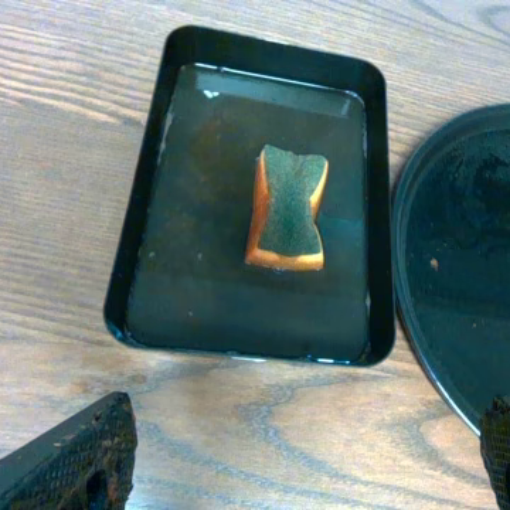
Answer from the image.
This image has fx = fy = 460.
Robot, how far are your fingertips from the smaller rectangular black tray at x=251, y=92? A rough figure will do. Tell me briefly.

Something like 36 cm.

